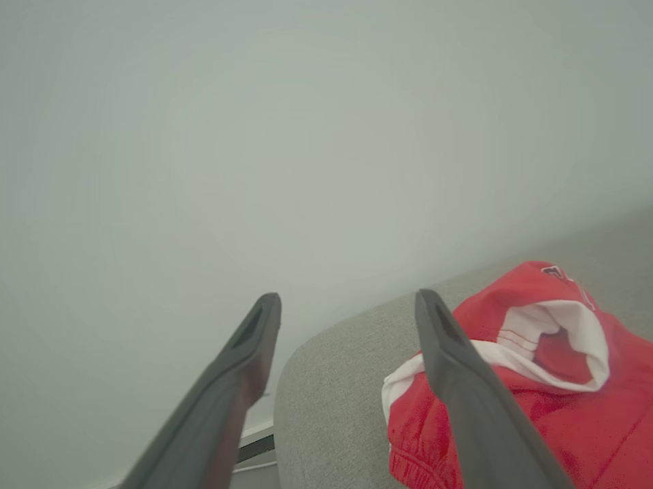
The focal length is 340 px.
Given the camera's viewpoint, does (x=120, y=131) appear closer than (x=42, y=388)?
Yes

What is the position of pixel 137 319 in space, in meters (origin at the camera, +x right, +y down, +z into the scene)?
(-0.276, 0.110, 0.497)

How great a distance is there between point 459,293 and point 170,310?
406mm

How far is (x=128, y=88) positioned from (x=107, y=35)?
5.3 cm

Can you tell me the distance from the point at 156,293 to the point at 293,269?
0.198 metres

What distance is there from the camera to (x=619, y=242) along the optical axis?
376mm

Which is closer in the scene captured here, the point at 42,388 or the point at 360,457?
the point at 360,457

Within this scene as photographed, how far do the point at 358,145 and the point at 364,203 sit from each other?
8.7 centimetres

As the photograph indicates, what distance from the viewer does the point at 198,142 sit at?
0.414 m

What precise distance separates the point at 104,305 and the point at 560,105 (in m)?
0.733

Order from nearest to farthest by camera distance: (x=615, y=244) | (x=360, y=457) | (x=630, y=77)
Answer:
(x=360, y=457)
(x=615, y=244)
(x=630, y=77)

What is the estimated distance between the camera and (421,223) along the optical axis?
21.36 inches

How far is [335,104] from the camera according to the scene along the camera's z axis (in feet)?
1.408

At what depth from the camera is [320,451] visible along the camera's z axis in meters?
0.274

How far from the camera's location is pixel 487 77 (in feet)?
1.486

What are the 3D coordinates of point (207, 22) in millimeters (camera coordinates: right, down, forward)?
(-129, -241, 362)

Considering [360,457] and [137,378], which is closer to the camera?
[360,457]

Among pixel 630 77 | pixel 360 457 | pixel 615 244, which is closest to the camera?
pixel 360 457

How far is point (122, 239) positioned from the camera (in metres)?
0.443

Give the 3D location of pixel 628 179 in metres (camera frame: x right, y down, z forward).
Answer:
(0.547, -0.118, 0.570)

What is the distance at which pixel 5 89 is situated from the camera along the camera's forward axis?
0.348 meters

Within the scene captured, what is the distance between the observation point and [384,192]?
0.503 m

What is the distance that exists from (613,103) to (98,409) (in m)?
0.968
